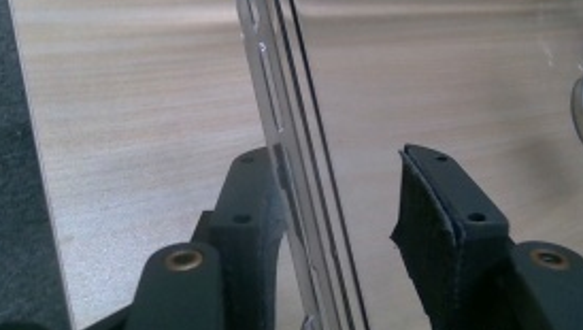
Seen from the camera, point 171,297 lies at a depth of 0.06m.
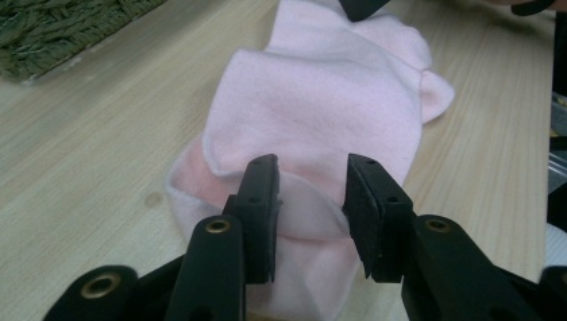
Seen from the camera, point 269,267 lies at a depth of 0.07m.
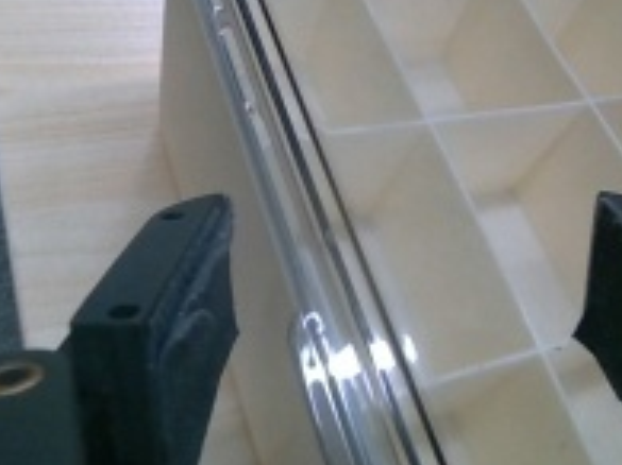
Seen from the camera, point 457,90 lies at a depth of 0.25m.
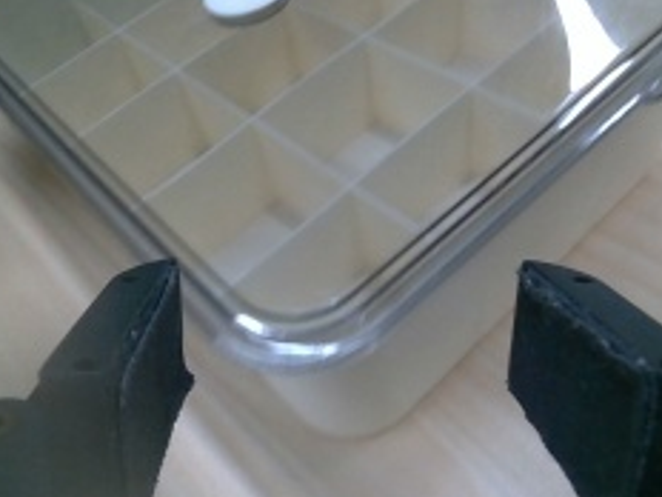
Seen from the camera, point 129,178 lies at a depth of 0.28m.
